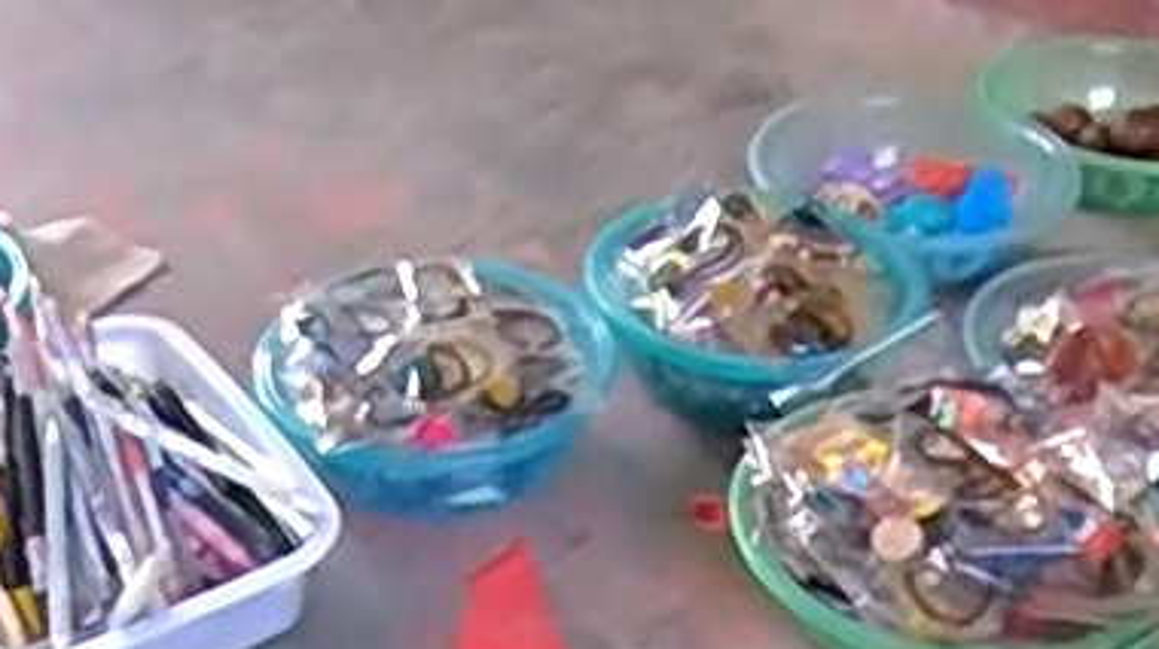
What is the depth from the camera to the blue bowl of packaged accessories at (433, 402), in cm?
106.4
